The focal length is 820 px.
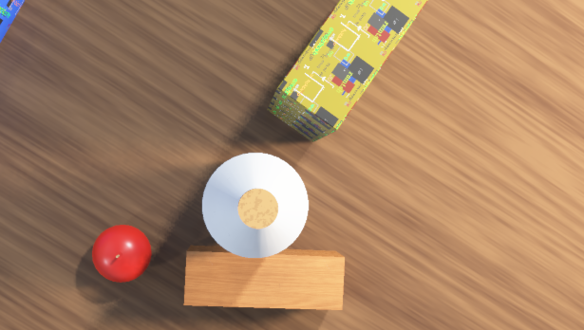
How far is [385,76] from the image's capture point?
36.73 inches

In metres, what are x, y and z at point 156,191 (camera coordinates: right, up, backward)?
(-0.149, -0.029, -0.912)

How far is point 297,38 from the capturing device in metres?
0.927

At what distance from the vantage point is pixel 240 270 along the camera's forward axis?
84.1cm

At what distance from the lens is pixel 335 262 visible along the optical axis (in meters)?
0.848

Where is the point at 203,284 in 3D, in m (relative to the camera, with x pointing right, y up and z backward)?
(-0.089, -0.122, -0.838)

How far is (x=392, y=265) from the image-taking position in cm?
92.9

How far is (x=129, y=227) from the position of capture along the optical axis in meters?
0.875

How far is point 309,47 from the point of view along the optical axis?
70.8cm

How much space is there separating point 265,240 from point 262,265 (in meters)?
0.191

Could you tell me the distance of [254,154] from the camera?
68.6 centimetres

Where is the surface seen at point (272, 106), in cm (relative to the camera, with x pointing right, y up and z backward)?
(-2.1, 6.1, -86.1)

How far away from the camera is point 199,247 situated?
0.895 metres
